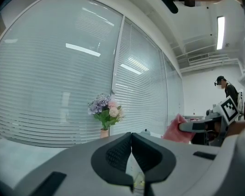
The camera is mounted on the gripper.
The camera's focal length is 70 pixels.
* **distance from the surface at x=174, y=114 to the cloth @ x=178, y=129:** 168.1 centimeters.
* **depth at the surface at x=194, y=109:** 186.2 centimeters.
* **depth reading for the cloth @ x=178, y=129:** 15.9 centimeters.
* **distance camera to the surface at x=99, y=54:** 49.2 centimeters.
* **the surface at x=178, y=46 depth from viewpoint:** 178.9 centimeters.
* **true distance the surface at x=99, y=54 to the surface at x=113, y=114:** 47.0 centimeters.
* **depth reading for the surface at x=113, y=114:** 31.4 centimeters.
